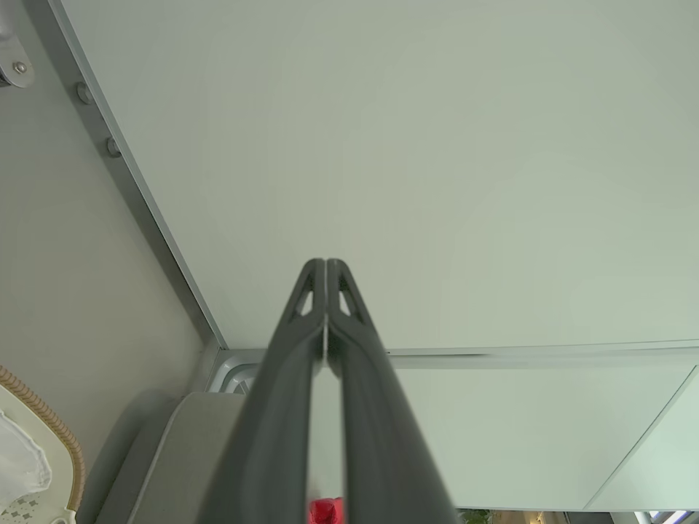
Depth of the point at x=586, y=451 from the viewer? No need to be exact. Answer: 1.12 m
Say the depth of the point at x=60, y=303. No need to be exact. Answer: 0.51 m
whats closer to the camera the point at x=98, y=353 or the point at x=580, y=410 Answer: the point at x=98, y=353
Is the point at x=140, y=140 nearer than 0.8 m to the camera or not? Yes or no? Answer: yes
